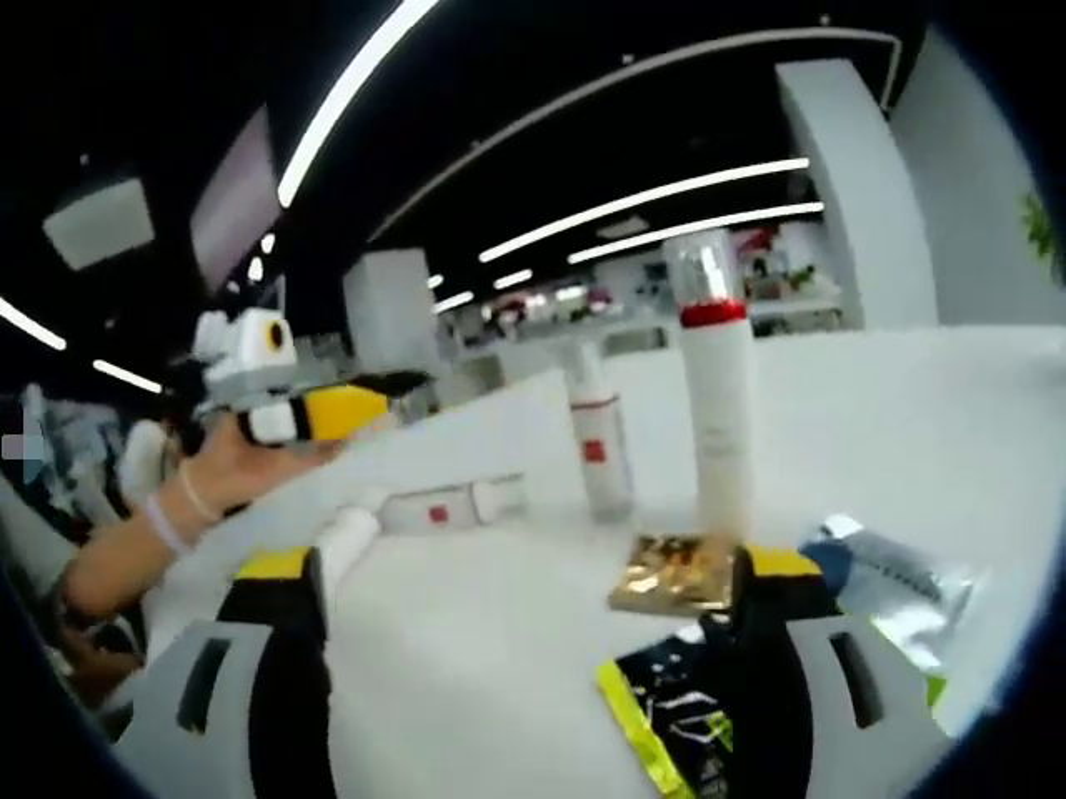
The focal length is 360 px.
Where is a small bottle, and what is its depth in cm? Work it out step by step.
Position in the image: (593, 400)
Edges: (576, 435), (622, 428)
Size in the image = √((622 - 576)² + (435 - 428)²) = 47 px
Real size ≈ 2.9 cm
Depth = focal length · real size / size in the image = 360 · 2.9 / 47 = 22.2 cm
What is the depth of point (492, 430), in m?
0.54
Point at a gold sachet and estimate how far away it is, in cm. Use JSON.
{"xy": [678, 575], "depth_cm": 15.4}
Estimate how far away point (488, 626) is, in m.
0.15
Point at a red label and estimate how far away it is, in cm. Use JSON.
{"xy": [593, 448], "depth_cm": 21.7}
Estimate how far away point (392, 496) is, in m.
0.28
